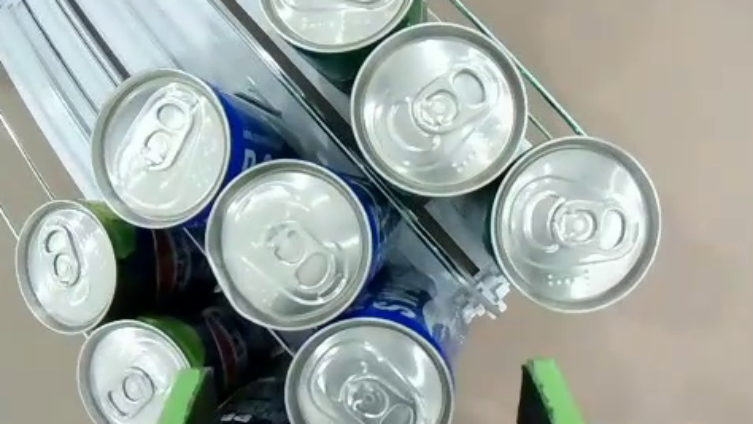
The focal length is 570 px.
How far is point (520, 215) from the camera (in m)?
0.161
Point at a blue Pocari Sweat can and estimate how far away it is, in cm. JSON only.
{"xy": [297, 232], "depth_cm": 16.9}
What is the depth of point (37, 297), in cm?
20.0
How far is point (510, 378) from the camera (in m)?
0.301
